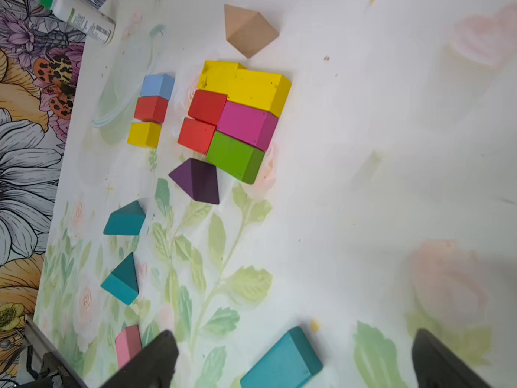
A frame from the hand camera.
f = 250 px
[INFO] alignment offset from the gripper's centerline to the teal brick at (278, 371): left: 1.1 cm / down: 8.7 cm
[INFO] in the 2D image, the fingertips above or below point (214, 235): below
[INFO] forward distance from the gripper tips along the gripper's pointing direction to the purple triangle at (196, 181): 16.0 cm
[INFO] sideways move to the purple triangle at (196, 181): left: 9.5 cm
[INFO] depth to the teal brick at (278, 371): 17.1 cm
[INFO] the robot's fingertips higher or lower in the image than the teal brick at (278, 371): higher
